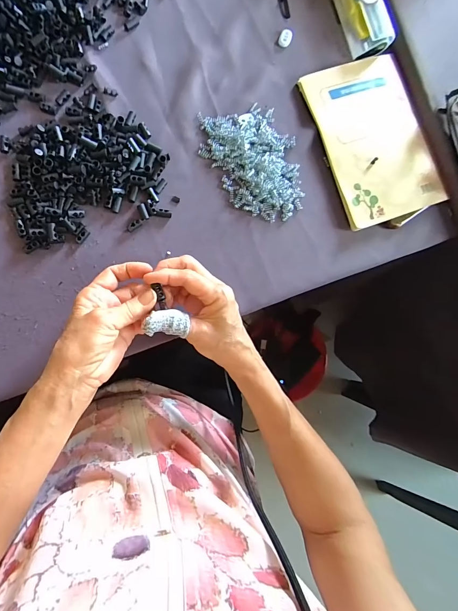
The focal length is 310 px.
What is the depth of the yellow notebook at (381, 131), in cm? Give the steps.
Endpoints: (348, 62), (407, 220)
True span ≈ 21.4 cm
Span in pixels = √((407 − 348)² + (220 − 62)²) = 169 px
Depth = focal length × true span ÷ span in pixels = 310 × 21.4 ÷ 169 = 39.3 cm
